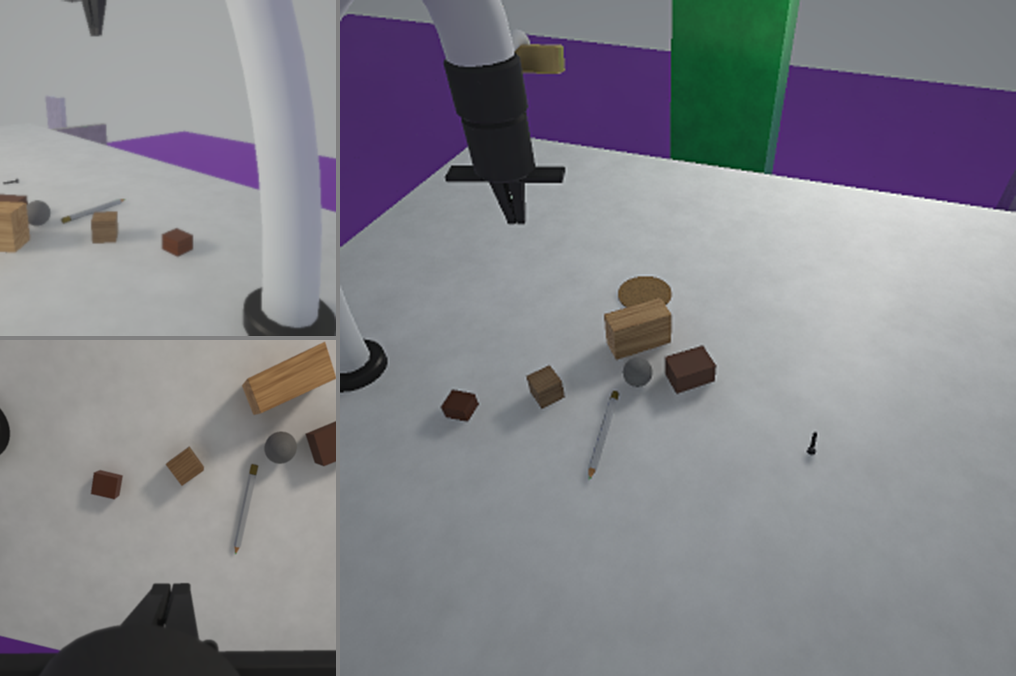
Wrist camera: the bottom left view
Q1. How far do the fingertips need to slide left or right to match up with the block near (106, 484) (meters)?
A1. Left by 0.125 m.

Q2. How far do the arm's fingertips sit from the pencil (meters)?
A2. 0.301 m.

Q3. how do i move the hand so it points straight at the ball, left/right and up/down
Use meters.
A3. Right by 0.109 m and up by 0.048 m.

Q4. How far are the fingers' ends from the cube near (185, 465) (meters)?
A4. 0.264 m.

